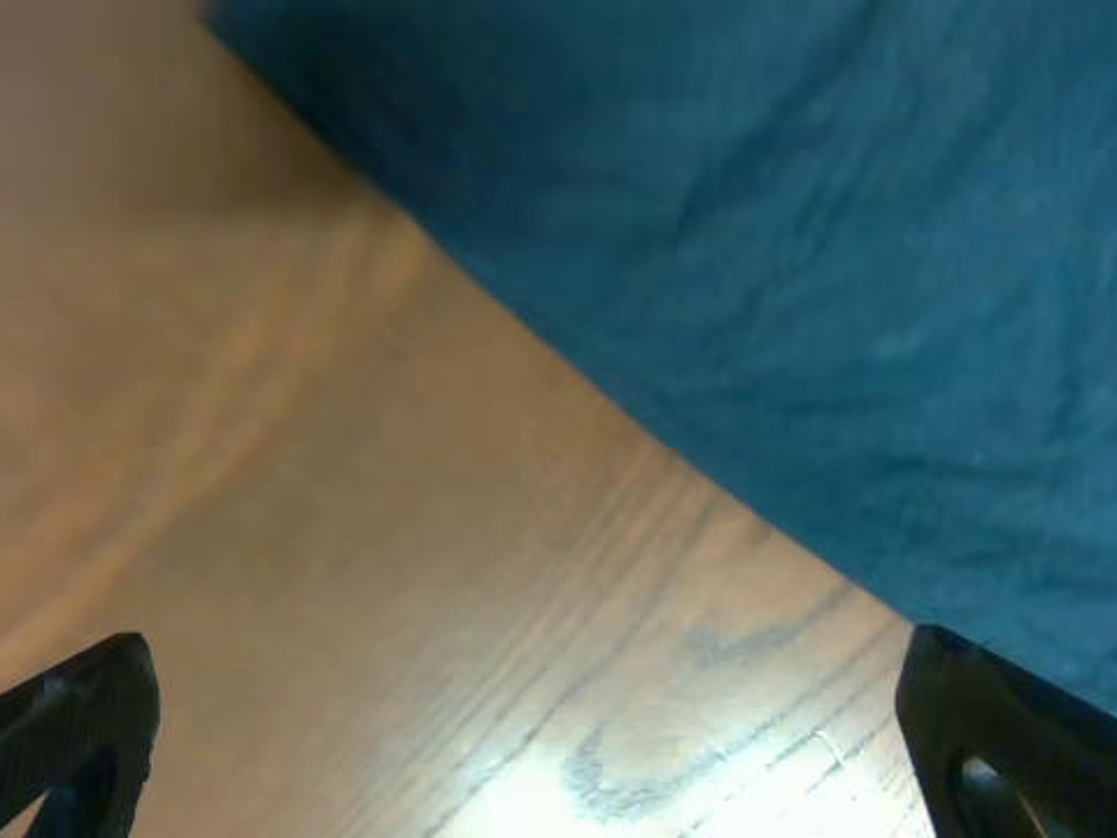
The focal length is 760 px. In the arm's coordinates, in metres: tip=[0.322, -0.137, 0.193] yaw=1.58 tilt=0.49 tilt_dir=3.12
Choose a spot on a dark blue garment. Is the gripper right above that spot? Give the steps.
Dark blue garment: pixel (871, 222)
Going straight down, the gripper lands at: (515, 537)
Gap right in the picture ≈ 0.133 m
Gap up in the picture ≈ 0.121 m
Picture right, in the arm's axes = (cos(yaw), sin(yaw)) = (cos(1.58), sin(1.58)) = (-0.009, 1.000)
Picture up, in the arm's axes = (-sin(yaw), cos(yaw)) = (-1.000, -0.009)
Move = gap right · picture right + gap up · picture up = 0.133 · (-0.009, 1.000) + 0.121 · (-1.000, -0.009) = (-0.122, 0.132) m
Goal = tip + move = (0.322, -0.137) + (-0.122, 0.132) = (0.200, -0.005) m
Distance to move = √((-0.122)² + 0.132²) = 0.180 m
Lined up (within 0.02 m)? 0.180 ≥ 0.02, so no
